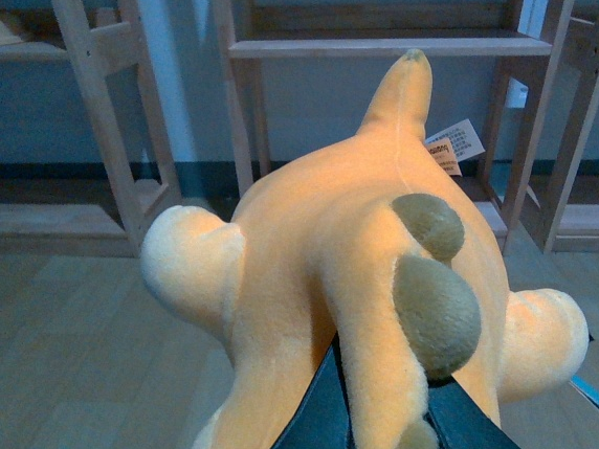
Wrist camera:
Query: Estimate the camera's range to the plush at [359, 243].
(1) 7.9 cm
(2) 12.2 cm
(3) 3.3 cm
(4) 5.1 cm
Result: (1)
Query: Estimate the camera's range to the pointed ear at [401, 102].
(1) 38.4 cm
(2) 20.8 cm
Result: (2)
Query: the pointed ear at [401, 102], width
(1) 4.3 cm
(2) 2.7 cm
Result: (2)
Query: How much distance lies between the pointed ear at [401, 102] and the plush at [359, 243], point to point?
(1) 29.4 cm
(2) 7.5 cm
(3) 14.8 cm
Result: (3)
